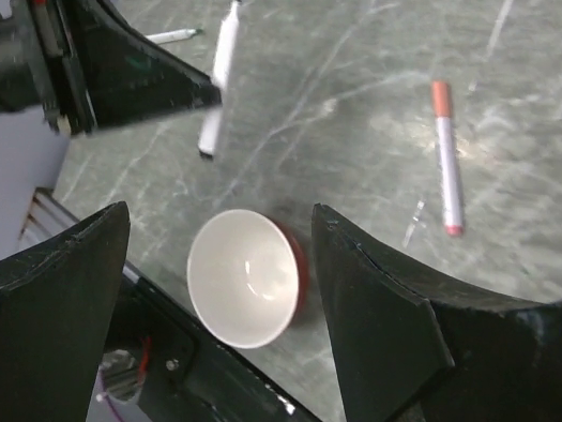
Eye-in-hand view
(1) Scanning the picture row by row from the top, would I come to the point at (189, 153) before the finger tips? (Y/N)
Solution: Y
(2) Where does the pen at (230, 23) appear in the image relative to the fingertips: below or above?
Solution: above
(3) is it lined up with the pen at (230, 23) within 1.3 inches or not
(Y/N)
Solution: Y
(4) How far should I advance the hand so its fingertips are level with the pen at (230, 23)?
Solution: ~6.1 inches
